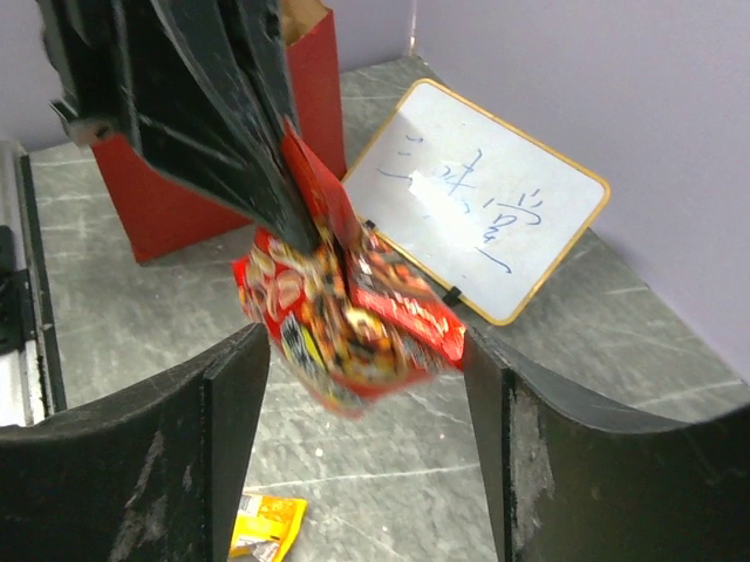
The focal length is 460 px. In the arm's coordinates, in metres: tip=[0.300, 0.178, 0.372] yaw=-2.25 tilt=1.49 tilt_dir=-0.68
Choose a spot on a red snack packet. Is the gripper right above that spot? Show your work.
Red snack packet: pixel (363, 330)
Spot straight below the gripper: (373, 343)
Offset right in the picture ≈ -0.004 m
Offset up in the picture ≈ 0.003 m
Picture right, in the arm's axes = (cos(yaw), sin(yaw)) = (cos(-2.25), sin(-2.25)) = (-0.628, -0.778)
Picture up, in the arm's axes = (-sin(yaw), cos(yaw)) = (0.778, -0.628)
Move = offset right × picture right + offset up × picture up = -0.004 × (-0.628, -0.778) + 0.003 × (0.778, -0.628) = (0.005, 0.001) m
Goal = tip + move = (0.300, 0.178) + (0.005, 0.001) = (0.305, 0.179) m
Distance to move = √(0.005² + 0.001²) = 0.005 m
Lined up (within 0.02 m)? 0.005 < 0.02, so yes
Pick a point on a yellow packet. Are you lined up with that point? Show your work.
Yellow packet: pixel (270, 521)
Spot straight below the gripper: (373, 343)
Offset right in the picture ≈ -0.086 m
Offset up in the picture ≈ -0.016 m
Picture right, in the arm's axes = (cos(yaw), sin(yaw)) = (cos(-2.25), sin(-2.25)) = (-0.628, -0.778)
Picture up, in the arm's axes = (-sin(yaw), cos(yaw)) = (0.778, -0.628)
Move = offset right × picture right + offset up × picture up = -0.086 × (-0.628, -0.778) + (-0.016) × (0.778, -0.628) = (0.042, 0.077) m
Goal = tip + move = (0.300, 0.178) + (0.042, 0.077) = (0.342, 0.255) m
Distance to move = √(0.042² + 0.077²) = 0.088 m
Lined up (within 0.02 m)? 0.088 ≥ 0.02, so no
